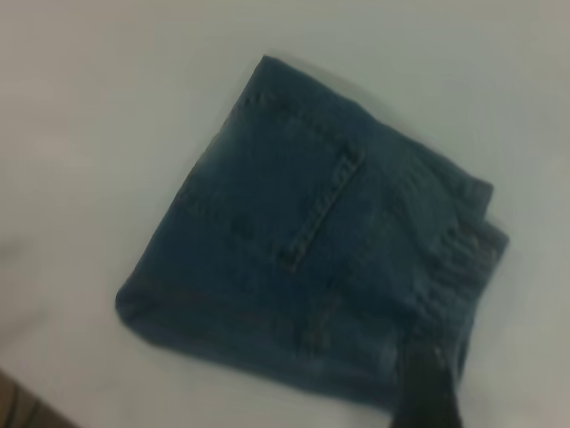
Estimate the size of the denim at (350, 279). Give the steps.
Real size ≈ 28.2 cm
Endpoints: (184, 181), (467, 349)
Size in pixels = √((467 - 184)² + (349 - 181)²) = 329 px
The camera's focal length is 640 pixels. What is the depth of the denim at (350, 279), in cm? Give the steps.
Depth = focal length · real size / size in pixels = 640 · 28.2 / 329 = 54.9 cm
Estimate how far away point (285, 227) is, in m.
0.549
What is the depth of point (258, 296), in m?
0.535
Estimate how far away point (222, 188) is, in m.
0.559
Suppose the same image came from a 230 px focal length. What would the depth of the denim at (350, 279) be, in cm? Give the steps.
Depth = focal length · real size / size in pixels = 230 · 28.2 / 329 = 19.7 cm
